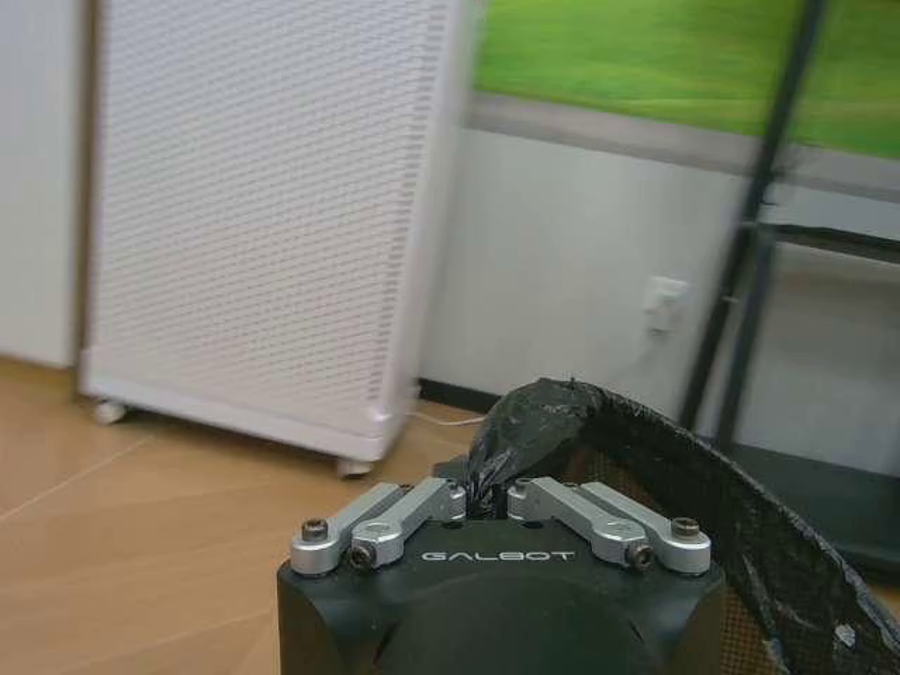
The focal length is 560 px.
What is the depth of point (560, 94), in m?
1.272
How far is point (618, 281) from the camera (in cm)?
134.0
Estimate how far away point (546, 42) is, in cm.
125.5
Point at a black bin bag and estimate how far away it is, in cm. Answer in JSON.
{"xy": [776, 549], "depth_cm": 25.7}
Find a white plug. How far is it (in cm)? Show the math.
Location: (667, 294)
Opposite edges: (660, 330), (668, 279)
Span in pixels = √((668 − 660)² + (330 − 279)²) = 52 px
Actual span ≈ 12.5 cm
Distance from the camera = focal length × actual span ÷ span in pixels = 560 × 12.5 ÷ 52 = 134.6 cm
